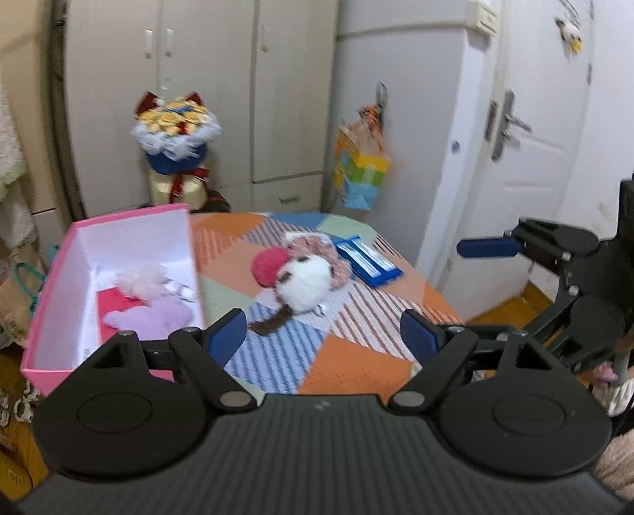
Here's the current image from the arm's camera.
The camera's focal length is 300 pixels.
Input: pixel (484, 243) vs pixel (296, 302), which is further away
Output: That's pixel (296, 302).
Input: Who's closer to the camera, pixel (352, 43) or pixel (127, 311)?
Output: Pretty sure it's pixel (127, 311).
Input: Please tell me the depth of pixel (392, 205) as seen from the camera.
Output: 97.3 cm, roughly.
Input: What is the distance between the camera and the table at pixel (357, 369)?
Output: 34.4 cm, roughly.
